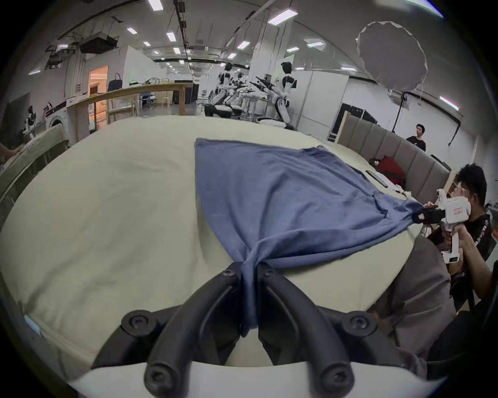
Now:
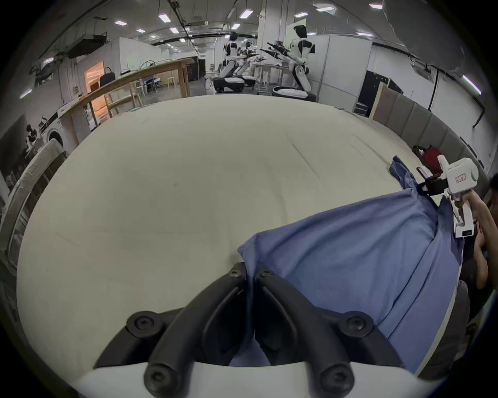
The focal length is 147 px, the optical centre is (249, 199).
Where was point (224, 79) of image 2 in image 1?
[214, 106]
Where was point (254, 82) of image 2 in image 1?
[241, 111]
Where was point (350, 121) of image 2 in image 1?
[310, 141]
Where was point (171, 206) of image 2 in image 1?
[193, 155]
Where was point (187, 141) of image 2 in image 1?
[196, 137]
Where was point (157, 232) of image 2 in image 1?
[186, 160]
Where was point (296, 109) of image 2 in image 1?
[268, 131]
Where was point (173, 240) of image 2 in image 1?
[195, 162]
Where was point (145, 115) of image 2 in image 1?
[158, 121]
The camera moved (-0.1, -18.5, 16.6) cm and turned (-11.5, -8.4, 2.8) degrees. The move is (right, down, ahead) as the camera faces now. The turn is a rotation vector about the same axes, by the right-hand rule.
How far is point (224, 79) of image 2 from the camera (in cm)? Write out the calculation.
In image 1: (214, 106)
Lens distortion: too large to triangulate
Depth: about 250.2 cm
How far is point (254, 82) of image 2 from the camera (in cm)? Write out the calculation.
In image 1: (241, 111)
Lens distortion: too large to triangulate
Depth: about 351.2 cm
